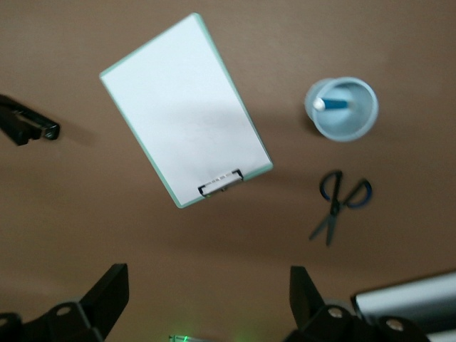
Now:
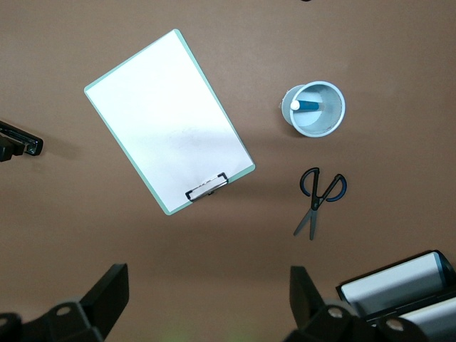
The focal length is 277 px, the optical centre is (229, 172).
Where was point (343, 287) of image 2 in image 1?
[358, 297]
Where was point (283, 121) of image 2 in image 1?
[306, 118]
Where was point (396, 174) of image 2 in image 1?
[430, 184]
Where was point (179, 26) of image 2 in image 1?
[199, 10]
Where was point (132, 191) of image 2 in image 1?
[145, 181]
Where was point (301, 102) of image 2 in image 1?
[326, 101]
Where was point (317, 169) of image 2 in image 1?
[339, 172]
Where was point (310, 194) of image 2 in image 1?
[330, 198]
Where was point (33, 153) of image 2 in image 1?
[50, 137]
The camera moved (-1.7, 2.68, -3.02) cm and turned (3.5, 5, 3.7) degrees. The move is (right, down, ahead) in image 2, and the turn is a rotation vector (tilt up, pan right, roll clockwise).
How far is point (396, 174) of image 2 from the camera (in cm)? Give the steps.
Match in image 1: (430, 184)
Lens distortion: small
With the camera's turn undone = (430, 184) rotated by (-3.5, -5, -3.7) degrees = (397, 188)
Parallax in y = 188 − 174 = 14 px
Pixels from centre = 188 − 172 = 16 px
Depth = (focal length × move down − pixels from centre × move ahead) ÷ parallax = (277 × 2.68 − 16 × (-3.02)) ÷ 14 = (742.36 − (-48.32)) ÷ 14 = 790.68 ÷ 14 = 56.5 cm
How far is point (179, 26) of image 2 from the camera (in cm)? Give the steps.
Match in image 1: (199, 10)
Lens distortion: small
With the camera's turn undone = (199, 10) rotated by (-3.5, -5, -3.7) degrees = (166, 33)
Parallax in x = 166 − 179 = -13 px
Pixels from centre = 166 − 229 = -63 px
Depth = (focal length × move right − pixels from centre × move ahead) ÷ parallax = (277 × (-1.7) − (-63) × (-3.02)) ÷ (-13) = (-470.9 − 190.26) ÷ (-13) = -661.16 ÷ (-13) = 50.9 cm
